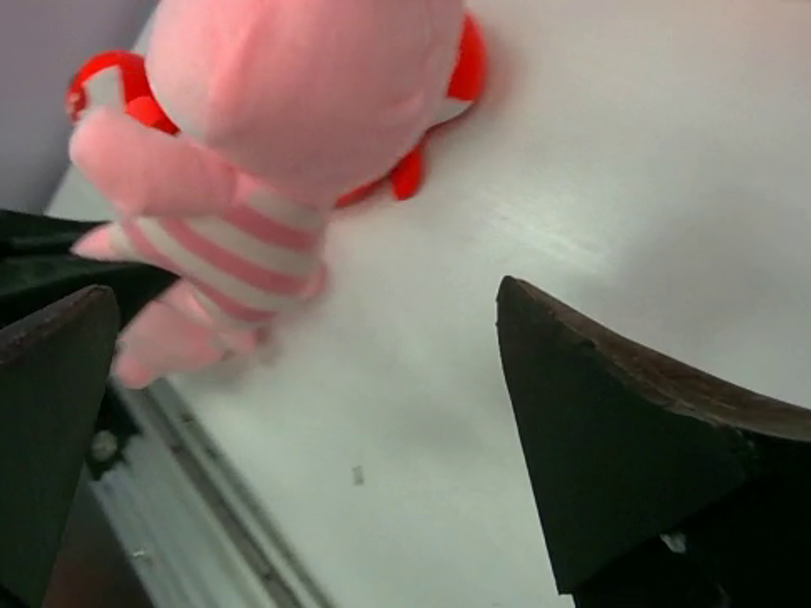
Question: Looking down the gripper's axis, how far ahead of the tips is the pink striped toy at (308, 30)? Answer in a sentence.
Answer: The forward offset of the pink striped toy at (308, 30) from the gripper's fingertips along the gripper's pointing direction is 70 millimeters.

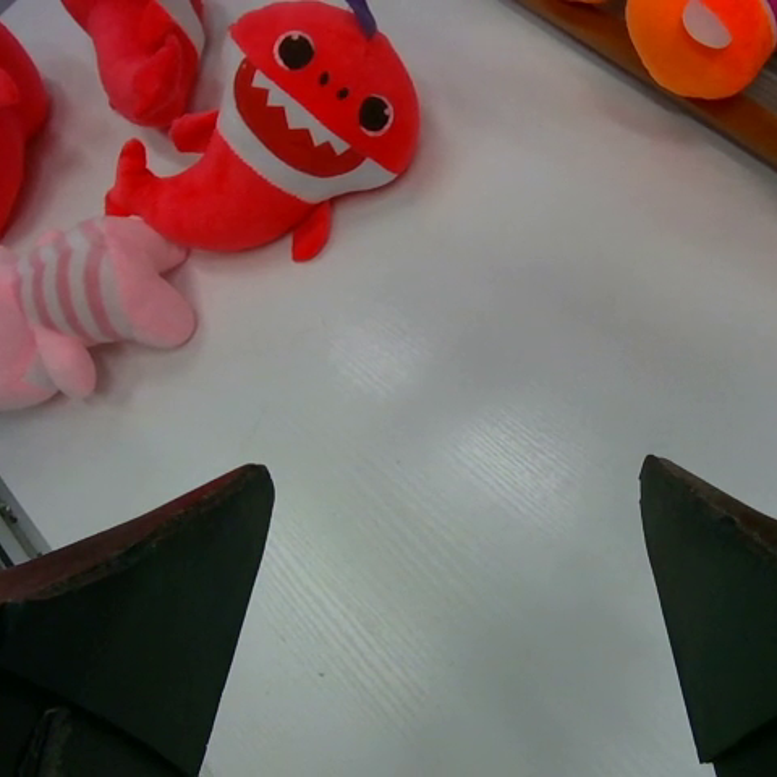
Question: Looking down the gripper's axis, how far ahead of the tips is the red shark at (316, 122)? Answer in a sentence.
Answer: The forward offset of the red shark at (316, 122) from the gripper's fingertips along the gripper's pointing direction is 290 millimeters.

